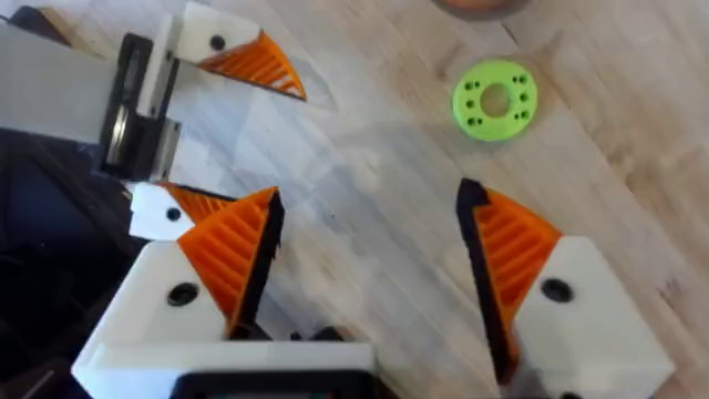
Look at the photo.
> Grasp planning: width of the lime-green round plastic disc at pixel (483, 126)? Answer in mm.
90 mm.
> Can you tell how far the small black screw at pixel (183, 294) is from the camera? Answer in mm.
153 mm.
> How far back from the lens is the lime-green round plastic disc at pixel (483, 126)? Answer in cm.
44.8 cm.
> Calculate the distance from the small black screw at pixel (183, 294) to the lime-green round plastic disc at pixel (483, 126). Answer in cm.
37.6 cm.
